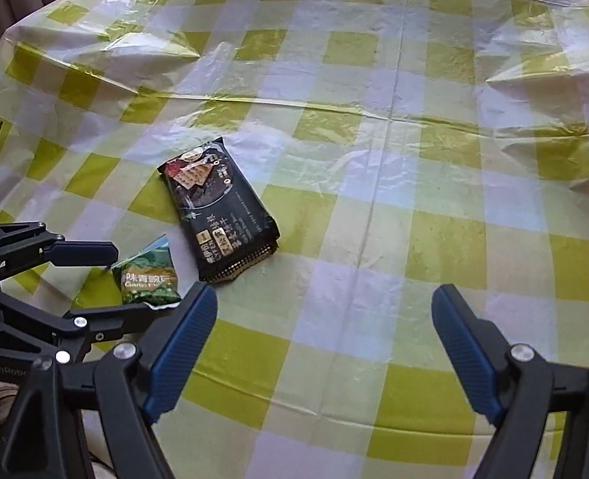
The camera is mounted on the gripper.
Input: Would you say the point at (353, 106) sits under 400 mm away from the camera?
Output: Yep
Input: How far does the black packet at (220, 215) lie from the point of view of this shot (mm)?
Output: 218
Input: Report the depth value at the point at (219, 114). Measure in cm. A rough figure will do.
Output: 31
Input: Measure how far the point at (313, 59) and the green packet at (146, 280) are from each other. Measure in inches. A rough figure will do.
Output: 11
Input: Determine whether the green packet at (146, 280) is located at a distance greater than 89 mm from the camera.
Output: Yep
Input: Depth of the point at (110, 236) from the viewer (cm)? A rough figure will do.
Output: 24
